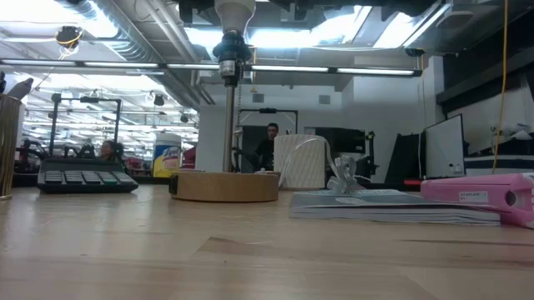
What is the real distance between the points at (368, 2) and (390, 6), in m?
0.034
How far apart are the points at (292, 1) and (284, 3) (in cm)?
2.6
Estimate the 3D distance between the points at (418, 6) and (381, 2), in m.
0.053
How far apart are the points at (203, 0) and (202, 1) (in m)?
0.002
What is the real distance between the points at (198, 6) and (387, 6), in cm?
27.0
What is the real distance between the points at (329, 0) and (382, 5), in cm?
7.7
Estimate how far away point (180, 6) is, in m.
0.426
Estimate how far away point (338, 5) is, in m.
0.398
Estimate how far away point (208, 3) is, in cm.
41.0
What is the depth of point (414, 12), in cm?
39.6
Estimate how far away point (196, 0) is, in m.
0.409
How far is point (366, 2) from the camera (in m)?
0.385
